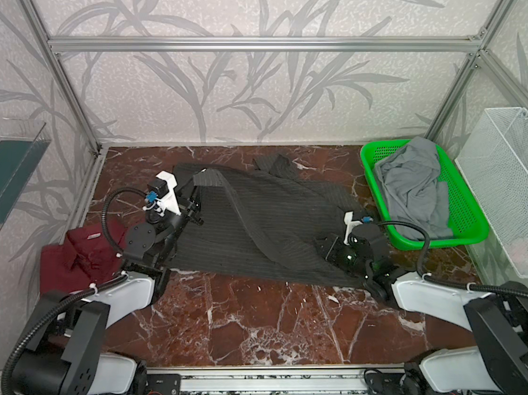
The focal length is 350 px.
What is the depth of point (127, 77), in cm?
108.1
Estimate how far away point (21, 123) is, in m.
0.891
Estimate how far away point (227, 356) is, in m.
0.807
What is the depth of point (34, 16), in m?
0.892
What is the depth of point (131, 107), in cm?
116.9
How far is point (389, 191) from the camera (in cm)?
104.4
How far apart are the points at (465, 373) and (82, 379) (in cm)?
56.7
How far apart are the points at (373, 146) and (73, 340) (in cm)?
97.1
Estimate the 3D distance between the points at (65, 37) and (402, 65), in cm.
98.3
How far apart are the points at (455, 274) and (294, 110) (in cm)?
68.1
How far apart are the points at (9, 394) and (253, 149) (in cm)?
96.0
